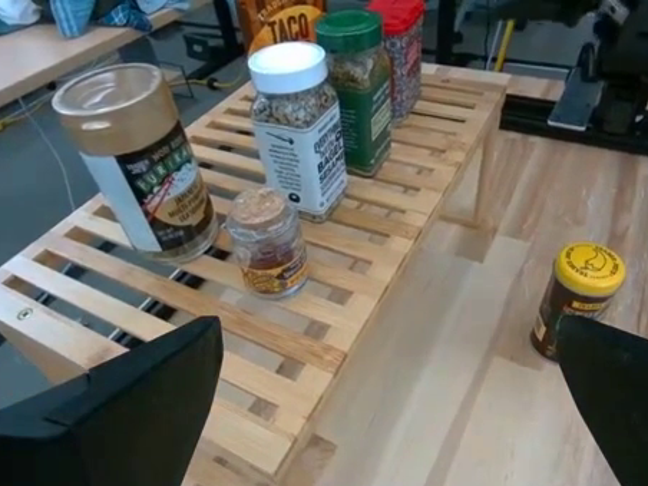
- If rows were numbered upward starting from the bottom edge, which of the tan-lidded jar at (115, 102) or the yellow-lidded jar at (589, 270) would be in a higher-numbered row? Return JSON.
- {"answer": "the tan-lidded jar"}
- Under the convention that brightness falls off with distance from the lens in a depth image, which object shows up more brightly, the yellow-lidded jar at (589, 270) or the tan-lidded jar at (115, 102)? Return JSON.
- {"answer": "the tan-lidded jar"}
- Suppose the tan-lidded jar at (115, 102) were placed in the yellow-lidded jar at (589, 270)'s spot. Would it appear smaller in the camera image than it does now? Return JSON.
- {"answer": "yes"}
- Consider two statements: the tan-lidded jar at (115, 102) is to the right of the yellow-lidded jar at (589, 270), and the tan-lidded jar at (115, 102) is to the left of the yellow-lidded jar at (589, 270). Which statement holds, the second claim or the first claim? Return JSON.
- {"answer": "the second claim"}
